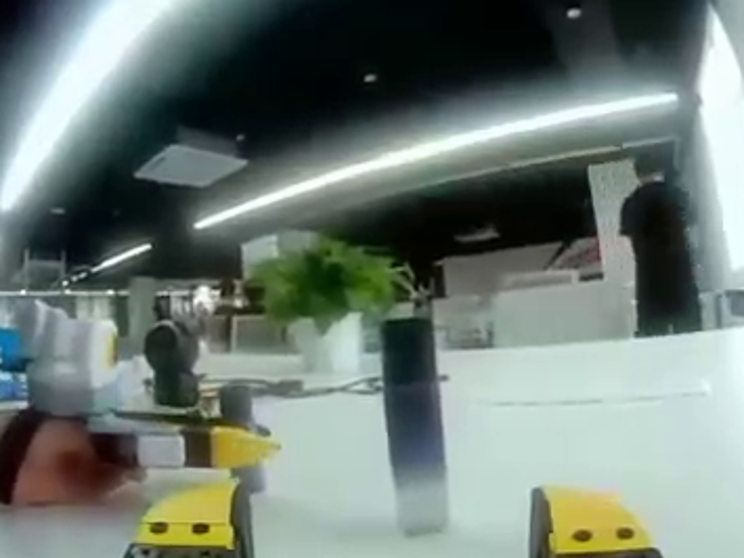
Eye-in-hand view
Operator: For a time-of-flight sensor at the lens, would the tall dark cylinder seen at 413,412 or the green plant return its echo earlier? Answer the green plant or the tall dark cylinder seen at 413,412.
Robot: The tall dark cylinder
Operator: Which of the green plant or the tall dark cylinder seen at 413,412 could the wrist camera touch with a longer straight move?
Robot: The green plant
